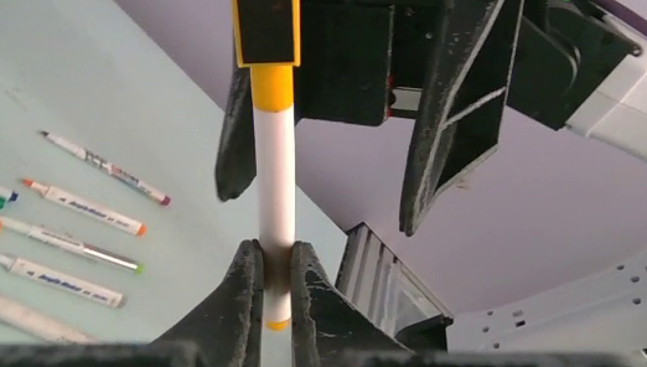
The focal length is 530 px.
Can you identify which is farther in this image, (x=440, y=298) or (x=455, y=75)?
(x=440, y=298)

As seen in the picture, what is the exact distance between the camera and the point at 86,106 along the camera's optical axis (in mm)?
521

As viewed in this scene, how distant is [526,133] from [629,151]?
15.90 inches

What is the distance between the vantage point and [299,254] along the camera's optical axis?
12.9cm

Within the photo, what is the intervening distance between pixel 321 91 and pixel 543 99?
0.398 feet

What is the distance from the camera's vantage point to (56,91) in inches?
19.76

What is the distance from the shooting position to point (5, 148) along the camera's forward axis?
425mm

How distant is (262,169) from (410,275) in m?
0.739

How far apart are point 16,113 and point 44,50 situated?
0.100 metres

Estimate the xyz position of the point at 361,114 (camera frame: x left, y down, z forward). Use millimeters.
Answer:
(-16, -29, 230)

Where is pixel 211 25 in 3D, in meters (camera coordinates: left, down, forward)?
(0.151, -0.211, 0.705)

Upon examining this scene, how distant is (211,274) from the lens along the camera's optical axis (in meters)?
0.523

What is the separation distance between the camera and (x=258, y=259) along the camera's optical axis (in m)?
0.125

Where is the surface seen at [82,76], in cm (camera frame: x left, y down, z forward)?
(25.3, -11.2, 54.1)

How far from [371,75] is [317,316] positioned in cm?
14.8

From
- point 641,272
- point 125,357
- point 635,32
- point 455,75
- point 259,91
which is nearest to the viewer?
point 125,357

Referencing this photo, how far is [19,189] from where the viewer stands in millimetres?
415

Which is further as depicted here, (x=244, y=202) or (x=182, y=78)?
(x=182, y=78)

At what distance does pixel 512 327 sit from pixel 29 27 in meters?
0.544

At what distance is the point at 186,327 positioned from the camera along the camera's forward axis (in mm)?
85

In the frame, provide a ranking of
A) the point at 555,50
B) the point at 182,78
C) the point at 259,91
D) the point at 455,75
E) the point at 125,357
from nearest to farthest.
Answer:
the point at 125,357, the point at 259,91, the point at 455,75, the point at 555,50, the point at 182,78

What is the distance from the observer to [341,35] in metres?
0.216

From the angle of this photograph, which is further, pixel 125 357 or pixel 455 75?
pixel 455 75
